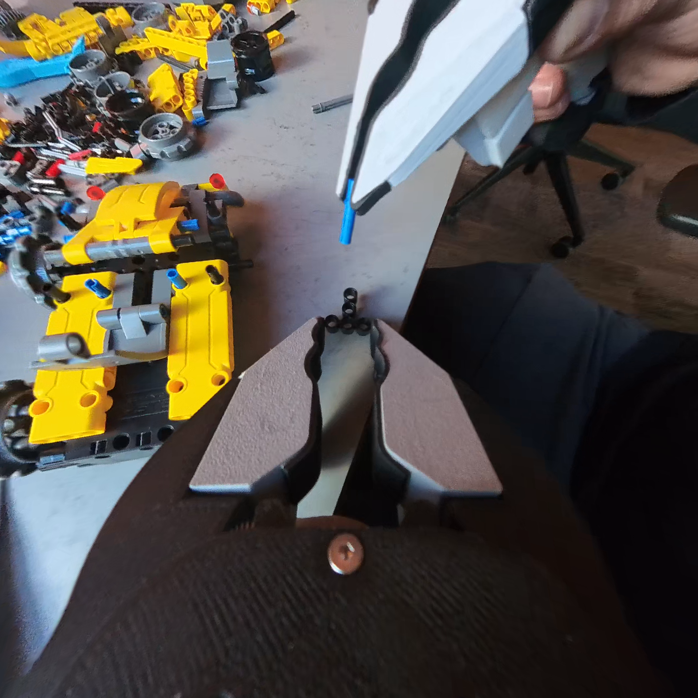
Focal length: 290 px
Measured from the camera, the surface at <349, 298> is 0.159 metres away.
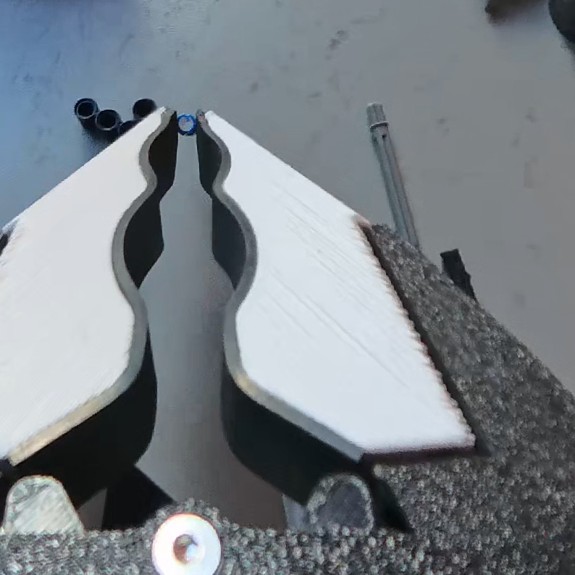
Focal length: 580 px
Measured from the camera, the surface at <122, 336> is 0.077 metres away.
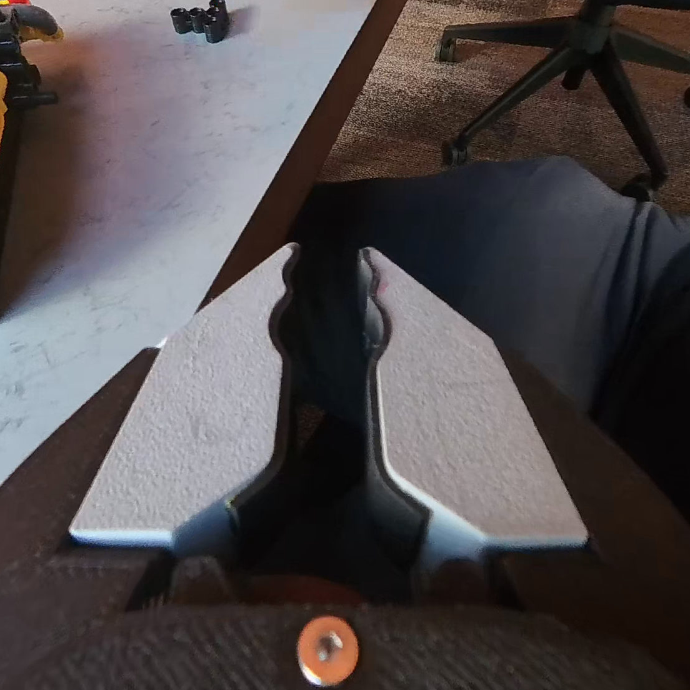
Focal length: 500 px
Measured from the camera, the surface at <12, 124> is 0.175 metres away.
